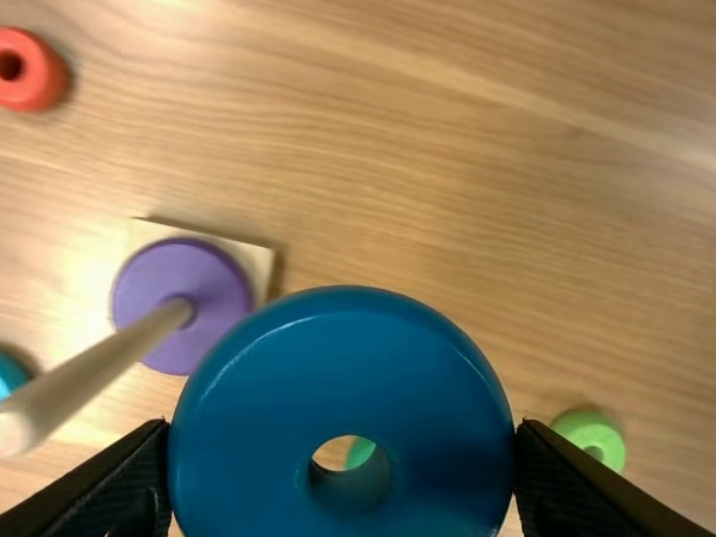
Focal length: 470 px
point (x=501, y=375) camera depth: 31.6 cm
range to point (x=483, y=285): 30.7 cm
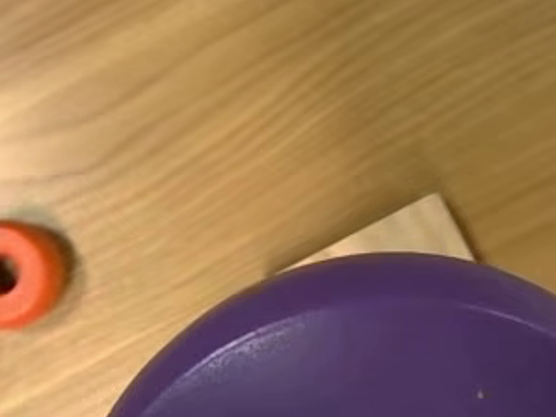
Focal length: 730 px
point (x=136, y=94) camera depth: 32.5 cm
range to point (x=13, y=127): 32.6 cm
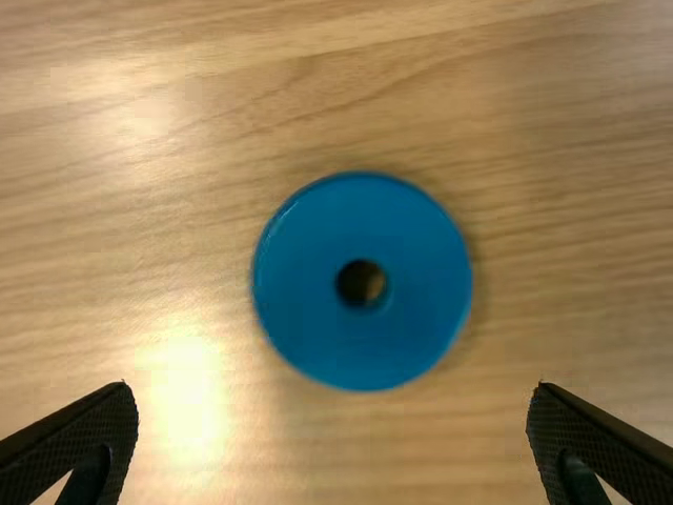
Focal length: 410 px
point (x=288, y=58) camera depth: 13.4 cm
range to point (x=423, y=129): 13.4 cm
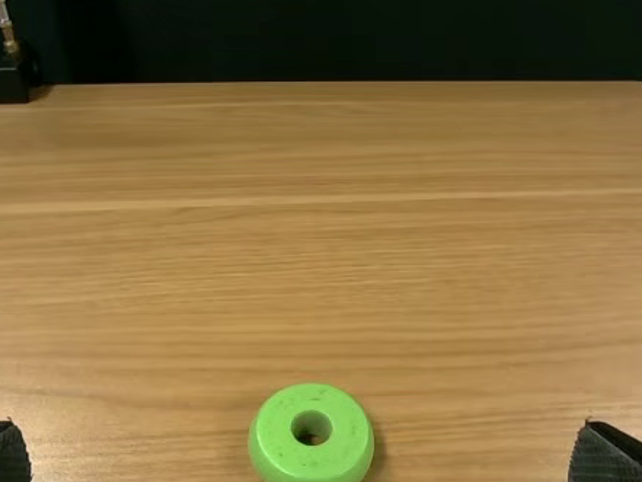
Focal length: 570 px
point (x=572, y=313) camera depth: 33.5 cm
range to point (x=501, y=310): 33.4 cm
